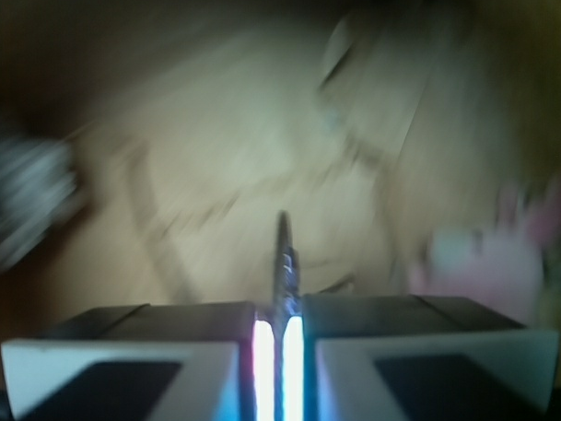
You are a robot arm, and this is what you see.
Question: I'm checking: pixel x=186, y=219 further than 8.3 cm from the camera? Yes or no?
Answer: yes

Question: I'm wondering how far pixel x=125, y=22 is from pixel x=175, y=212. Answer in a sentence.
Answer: Taking depth into account, pixel x=175, y=212 and pixel x=125, y=22 are 9 cm apart.

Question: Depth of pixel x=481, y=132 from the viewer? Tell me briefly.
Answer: Looking through the camera, pixel x=481, y=132 is about 14 cm away.

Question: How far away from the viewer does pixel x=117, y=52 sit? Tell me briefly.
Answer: The depth of pixel x=117, y=52 is 13 cm.

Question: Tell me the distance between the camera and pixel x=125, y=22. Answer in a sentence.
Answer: The distance between the camera and pixel x=125, y=22 comes out to 12 cm.

